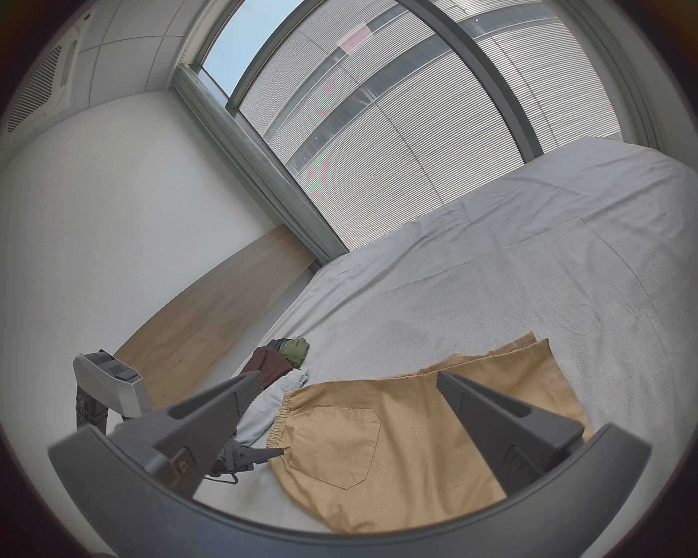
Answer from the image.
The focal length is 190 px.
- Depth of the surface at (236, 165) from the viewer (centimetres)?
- 120.7 cm.
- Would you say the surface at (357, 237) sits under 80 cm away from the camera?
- No.
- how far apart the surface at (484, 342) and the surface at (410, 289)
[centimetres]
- 26.0 cm.
